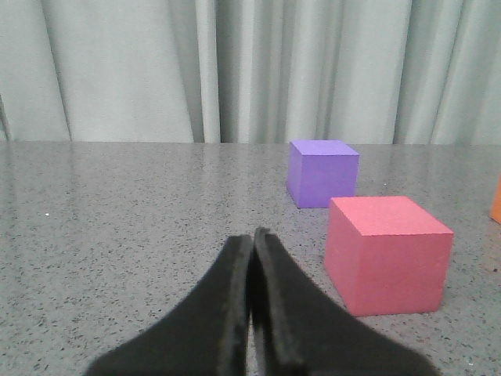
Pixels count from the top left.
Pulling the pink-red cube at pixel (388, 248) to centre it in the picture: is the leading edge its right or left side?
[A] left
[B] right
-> A
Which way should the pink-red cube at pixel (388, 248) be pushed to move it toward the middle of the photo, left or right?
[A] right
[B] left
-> B
